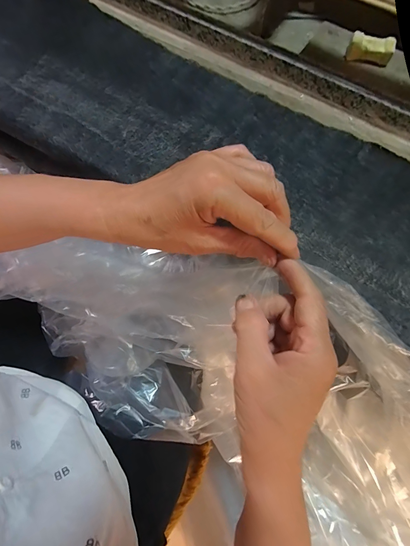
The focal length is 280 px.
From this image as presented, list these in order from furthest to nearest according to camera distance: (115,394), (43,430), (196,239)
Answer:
(115,394), (43,430), (196,239)

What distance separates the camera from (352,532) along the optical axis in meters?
0.499

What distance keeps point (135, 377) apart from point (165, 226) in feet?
0.805

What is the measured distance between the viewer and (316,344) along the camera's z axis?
186 mm

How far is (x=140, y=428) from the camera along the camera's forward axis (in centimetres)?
34.8

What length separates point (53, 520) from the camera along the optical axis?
0.210m

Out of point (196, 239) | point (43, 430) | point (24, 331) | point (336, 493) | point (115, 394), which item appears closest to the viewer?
point (196, 239)

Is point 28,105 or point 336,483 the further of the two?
point 336,483

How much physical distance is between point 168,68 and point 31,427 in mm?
443

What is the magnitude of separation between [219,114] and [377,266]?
251mm

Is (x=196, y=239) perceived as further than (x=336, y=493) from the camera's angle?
No

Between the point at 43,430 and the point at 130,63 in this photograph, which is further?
the point at 130,63

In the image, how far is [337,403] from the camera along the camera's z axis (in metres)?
0.416

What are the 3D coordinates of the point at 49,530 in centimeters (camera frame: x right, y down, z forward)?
(-11.2, 18.6, 20.2)

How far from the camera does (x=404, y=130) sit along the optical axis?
321mm

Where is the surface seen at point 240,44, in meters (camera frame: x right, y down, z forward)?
(0.043, -0.281, 0.344)

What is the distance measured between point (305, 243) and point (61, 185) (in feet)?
0.780

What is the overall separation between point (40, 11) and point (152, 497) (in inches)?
26.81

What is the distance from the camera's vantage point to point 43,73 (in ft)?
1.192

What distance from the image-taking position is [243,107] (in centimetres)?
34.1

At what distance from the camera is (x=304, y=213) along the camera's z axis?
12.00 inches

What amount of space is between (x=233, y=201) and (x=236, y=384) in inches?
4.83

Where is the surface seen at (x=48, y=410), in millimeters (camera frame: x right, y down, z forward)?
(-164, 144, 293)
